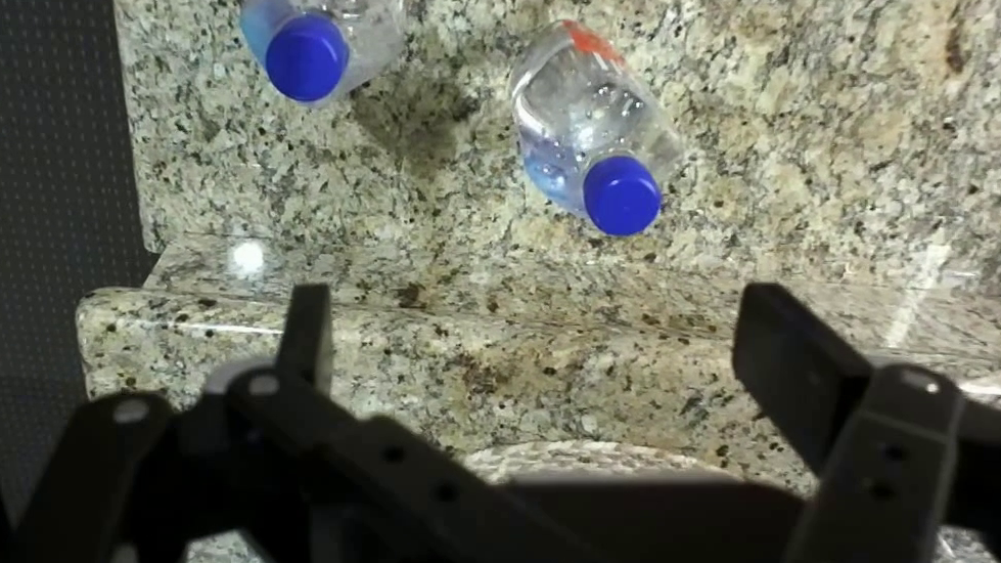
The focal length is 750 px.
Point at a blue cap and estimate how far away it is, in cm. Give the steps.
Location: (306, 58)
Edges: (277, 88), (337, 28)
Span in pixels = √((337 − 277)² + (88 − 28)²) = 85 px
Real span ≈ 3.3 cm
Distance from the camera = focal length × real span ÷ span in pixels = 750 × 3.3 ÷ 85 = 29.1 cm
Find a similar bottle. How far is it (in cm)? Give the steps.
Location: (596, 135)
Edges: (537, 186), (640, 83)
Span in pixels = √((640 − 537)² + (186 − 83)²) = 146 px
Real span ≈ 6.8 cm
Distance from the camera = focal length × real span ÷ span in pixels = 750 × 6.8 ÷ 146 = 34.9 cm
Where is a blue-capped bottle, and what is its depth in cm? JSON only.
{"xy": [324, 12], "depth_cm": 30.9}
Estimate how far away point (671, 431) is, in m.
0.457
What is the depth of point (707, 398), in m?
0.444
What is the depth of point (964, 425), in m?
0.112
